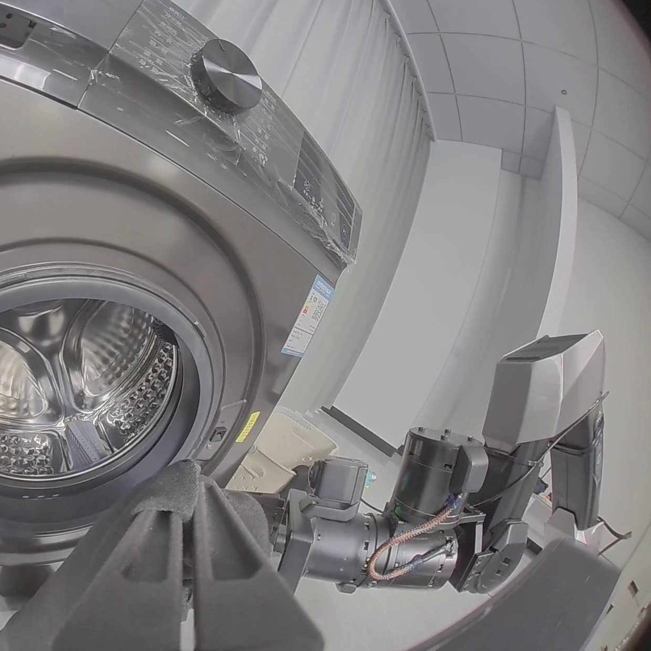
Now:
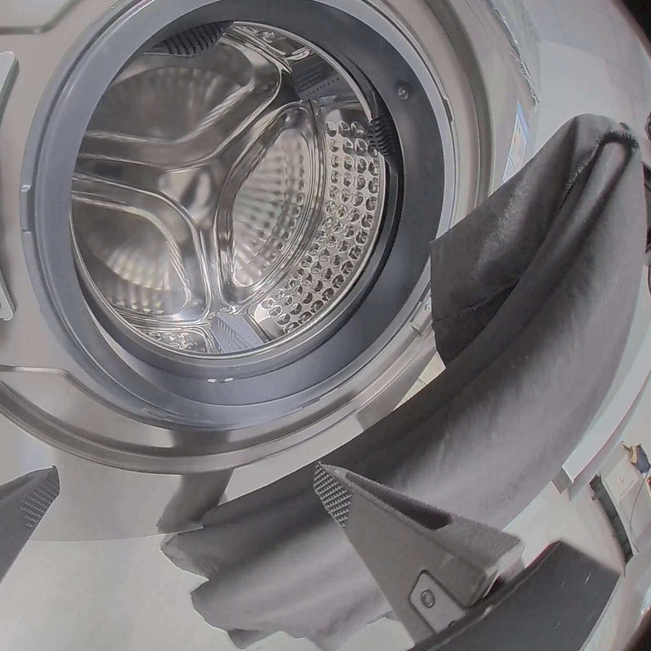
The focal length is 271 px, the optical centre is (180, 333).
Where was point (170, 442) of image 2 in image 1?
[1, 543]
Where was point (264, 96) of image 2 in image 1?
hidden
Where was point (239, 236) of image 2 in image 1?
[87, 359]
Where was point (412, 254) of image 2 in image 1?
[186, 416]
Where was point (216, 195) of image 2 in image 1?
[64, 331]
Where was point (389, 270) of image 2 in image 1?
[173, 422]
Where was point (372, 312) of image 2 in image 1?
[161, 452]
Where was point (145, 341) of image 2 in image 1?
out of view
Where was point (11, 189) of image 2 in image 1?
out of view
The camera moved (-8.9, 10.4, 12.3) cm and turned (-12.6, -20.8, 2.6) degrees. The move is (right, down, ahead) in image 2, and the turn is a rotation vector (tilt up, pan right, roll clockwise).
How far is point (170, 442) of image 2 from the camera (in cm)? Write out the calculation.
Same point in image 1: (1, 543)
Lens distortion: too large to triangulate
Depth by eye: about 23.3 cm
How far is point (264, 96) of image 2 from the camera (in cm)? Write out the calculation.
Same point in image 1: hidden, so can't triangulate
Depth by eye: about 32.8 cm
